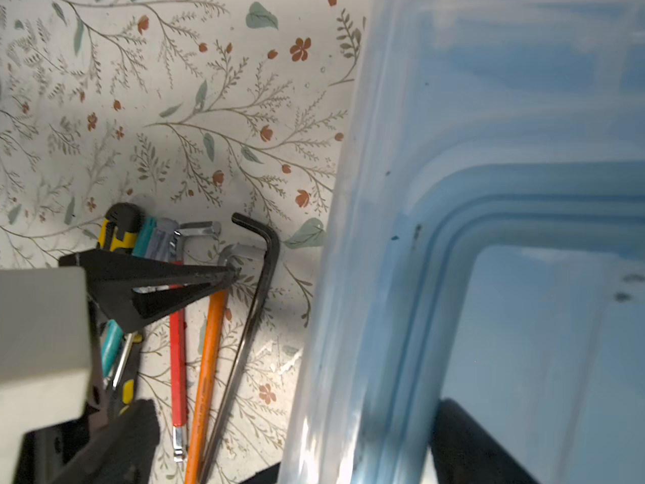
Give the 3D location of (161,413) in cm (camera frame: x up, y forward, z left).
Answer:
(-14.2, 29.5, 14.3)

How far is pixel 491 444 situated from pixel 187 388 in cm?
26.6

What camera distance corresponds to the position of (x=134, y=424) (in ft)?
0.267

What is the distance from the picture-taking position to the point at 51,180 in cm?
35.0

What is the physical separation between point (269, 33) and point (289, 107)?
0.191 ft

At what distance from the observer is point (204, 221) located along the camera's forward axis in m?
0.274

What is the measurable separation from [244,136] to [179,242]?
0.323 feet

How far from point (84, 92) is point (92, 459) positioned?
1.238 ft

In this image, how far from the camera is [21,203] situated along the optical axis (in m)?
0.372

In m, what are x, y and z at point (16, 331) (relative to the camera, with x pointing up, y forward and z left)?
(-0.020, 0.075, 0.072)

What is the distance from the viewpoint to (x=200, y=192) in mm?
275

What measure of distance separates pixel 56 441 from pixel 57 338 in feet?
0.280

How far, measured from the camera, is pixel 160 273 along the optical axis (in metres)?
0.177

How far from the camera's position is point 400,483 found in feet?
0.369

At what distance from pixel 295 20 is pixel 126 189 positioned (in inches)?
8.20

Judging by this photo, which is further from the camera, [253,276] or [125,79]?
[125,79]

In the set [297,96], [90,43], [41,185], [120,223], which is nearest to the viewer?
[297,96]

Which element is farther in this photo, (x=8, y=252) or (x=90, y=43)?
(x=8, y=252)

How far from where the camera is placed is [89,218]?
327mm

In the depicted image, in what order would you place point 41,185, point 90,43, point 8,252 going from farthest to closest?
point 8,252 > point 41,185 > point 90,43

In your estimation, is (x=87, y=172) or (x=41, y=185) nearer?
(x=87, y=172)

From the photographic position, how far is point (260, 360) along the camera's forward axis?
0.257 m

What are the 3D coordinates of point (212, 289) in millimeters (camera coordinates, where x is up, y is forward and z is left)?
(-27, 205, 68)
